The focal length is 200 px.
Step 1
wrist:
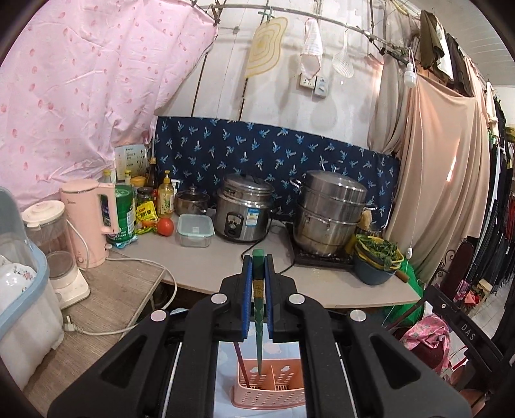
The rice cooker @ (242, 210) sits 78.8 centimetres from the camera.
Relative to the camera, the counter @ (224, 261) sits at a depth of 70.6 centimetres.
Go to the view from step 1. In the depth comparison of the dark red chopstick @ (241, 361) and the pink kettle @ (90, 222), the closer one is the dark red chopstick.
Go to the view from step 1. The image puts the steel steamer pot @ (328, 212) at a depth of 71.2 centimetres.
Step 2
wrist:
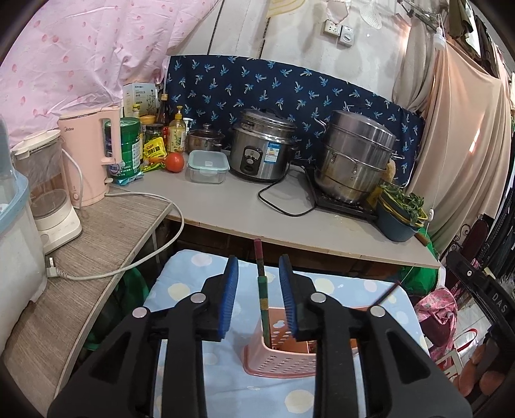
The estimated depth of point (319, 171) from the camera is 73.9 centimetres.
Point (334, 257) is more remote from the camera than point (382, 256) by 12.7 centimetres.
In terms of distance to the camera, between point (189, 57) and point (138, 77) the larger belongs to point (189, 57).
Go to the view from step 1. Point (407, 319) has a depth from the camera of 70.5 centimetres.
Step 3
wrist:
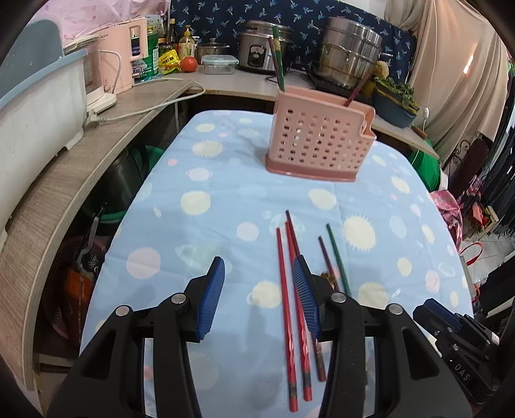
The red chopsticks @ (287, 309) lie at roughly 20.1 centimetres from the camera.
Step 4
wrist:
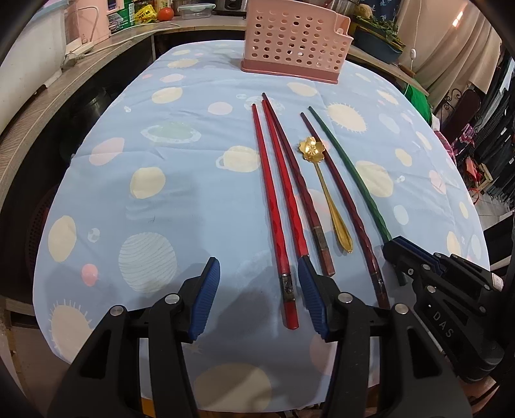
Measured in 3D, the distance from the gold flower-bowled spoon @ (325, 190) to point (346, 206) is 2.5 centimetres.
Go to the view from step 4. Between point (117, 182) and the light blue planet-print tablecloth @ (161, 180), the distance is 4.8 centimetres.
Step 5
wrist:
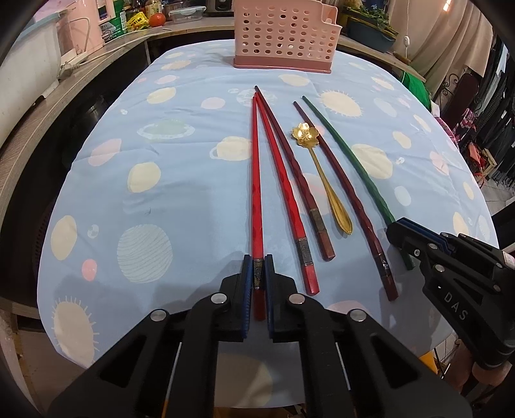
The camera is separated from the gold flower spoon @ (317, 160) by 17.7 centimetres.
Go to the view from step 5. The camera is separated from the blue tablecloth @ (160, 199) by 14.8 centimetres.
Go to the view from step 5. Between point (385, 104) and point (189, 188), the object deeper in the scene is point (385, 104).
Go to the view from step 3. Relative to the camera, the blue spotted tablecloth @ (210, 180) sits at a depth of 31.7 centimetres.
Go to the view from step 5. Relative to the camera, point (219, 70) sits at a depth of 27.0 centimetres.
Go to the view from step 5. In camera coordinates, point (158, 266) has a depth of 12.3 centimetres.
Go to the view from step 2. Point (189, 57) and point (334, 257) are 114.4 centimetres apart.
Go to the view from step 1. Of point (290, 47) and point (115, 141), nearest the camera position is point (115, 141).
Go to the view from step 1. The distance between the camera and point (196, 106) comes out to 101.4 centimetres.
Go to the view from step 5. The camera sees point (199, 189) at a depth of 15.5 centimetres.
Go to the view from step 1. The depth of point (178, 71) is 81.6 centimetres.
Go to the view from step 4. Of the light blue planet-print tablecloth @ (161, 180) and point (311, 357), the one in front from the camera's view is point (311, 357).
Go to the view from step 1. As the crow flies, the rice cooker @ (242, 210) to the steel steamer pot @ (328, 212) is 33.2 centimetres.
